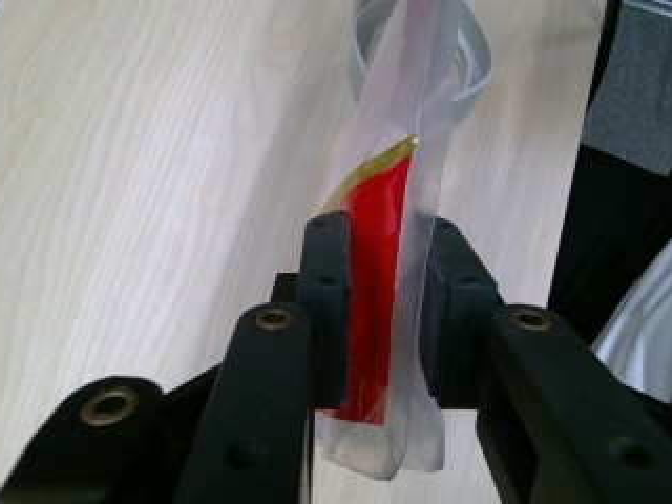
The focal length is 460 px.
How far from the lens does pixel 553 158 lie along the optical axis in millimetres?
351

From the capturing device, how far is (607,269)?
40.5 cm

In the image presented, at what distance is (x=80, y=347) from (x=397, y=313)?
29.7 centimetres

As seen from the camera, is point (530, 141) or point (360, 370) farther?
point (530, 141)

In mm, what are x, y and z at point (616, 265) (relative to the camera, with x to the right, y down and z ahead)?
(254, 12, 404)

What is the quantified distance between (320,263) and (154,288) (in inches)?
10.57

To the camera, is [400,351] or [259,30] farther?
[259,30]

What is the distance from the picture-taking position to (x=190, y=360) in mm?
317

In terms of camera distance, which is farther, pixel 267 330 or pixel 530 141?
pixel 530 141

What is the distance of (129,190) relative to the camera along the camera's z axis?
0.344m

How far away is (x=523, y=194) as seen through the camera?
0.345 m

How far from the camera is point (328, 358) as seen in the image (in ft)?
0.291

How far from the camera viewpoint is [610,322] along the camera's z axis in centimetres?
37.2

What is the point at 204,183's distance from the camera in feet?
1.132

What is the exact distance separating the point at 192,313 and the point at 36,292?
0.366 feet

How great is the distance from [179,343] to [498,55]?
335 millimetres

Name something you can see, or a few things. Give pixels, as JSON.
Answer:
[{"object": "red-filled packet", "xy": [391, 211]}]

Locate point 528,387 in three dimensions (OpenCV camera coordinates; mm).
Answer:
(27, 19, 63)
